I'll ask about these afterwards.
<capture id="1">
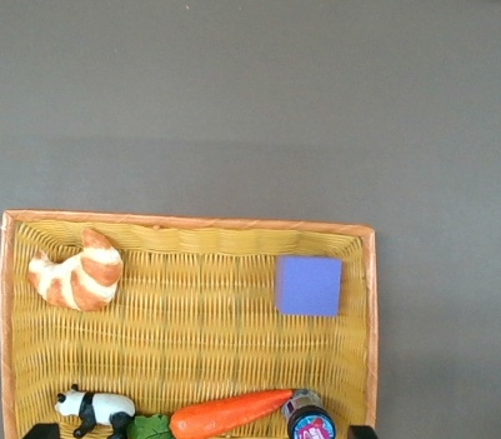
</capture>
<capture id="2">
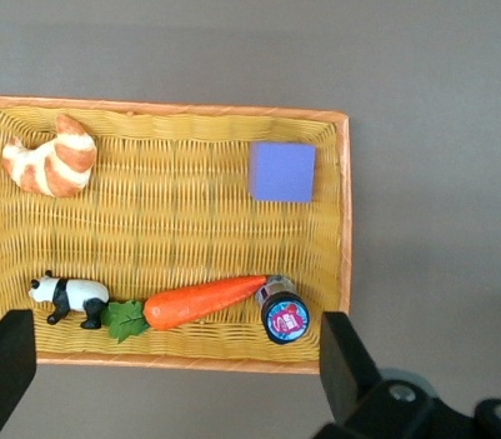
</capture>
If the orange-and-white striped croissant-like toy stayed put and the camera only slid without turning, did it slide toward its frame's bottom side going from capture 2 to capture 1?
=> no
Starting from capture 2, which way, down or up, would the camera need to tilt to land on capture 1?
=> up
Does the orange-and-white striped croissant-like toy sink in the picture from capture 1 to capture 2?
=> no
